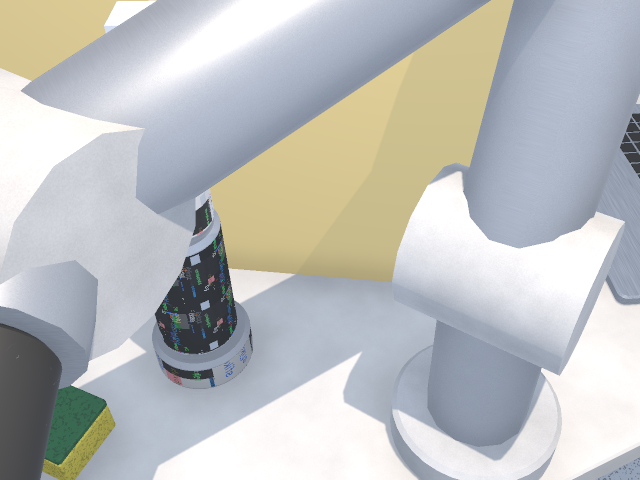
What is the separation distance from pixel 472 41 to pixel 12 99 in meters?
0.337

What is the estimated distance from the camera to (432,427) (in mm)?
531

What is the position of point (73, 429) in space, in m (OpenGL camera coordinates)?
(-0.188, -0.145, -0.537)

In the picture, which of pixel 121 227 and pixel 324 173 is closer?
pixel 121 227

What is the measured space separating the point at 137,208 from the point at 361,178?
1.128 ft

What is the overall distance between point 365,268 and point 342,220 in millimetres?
64

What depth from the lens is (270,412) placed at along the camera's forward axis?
58.5 cm

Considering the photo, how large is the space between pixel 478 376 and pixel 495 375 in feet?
0.039

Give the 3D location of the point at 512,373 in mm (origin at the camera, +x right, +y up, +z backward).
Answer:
(125, -87, -456)

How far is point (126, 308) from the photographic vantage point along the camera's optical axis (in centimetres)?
29.5

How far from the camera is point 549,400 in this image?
0.545 m

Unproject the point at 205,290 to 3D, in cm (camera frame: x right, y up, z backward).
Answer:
(-8.7, -3.8, -53.5)

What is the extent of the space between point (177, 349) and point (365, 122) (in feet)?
0.790

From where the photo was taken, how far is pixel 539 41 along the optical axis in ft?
1.140

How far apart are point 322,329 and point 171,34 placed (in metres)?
0.417

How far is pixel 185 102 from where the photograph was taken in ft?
0.870

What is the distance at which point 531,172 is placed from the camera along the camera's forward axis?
372mm

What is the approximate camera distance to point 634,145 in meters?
0.812

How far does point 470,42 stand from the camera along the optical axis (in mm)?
501

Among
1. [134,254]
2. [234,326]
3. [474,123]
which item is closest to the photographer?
[134,254]

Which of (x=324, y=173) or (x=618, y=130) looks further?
(x=324, y=173)

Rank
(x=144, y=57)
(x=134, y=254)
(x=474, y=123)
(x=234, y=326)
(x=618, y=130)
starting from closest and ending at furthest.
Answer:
(x=144, y=57)
(x=134, y=254)
(x=618, y=130)
(x=474, y=123)
(x=234, y=326)

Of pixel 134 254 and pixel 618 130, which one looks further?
pixel 618 130
